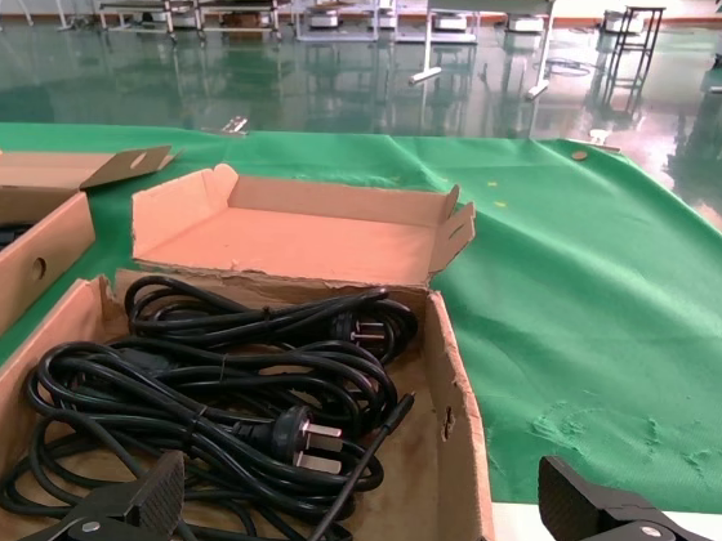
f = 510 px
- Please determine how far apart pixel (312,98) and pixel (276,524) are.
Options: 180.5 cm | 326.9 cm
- 326.9 cm
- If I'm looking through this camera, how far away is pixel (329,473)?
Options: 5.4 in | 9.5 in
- 9.5 in
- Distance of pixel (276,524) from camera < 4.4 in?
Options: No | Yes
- No
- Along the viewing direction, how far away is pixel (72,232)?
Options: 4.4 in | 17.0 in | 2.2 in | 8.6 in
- 17.0 in
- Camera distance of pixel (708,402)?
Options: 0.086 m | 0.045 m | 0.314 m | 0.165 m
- 0.314 m
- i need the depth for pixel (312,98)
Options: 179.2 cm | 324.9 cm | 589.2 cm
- 324.9 cm
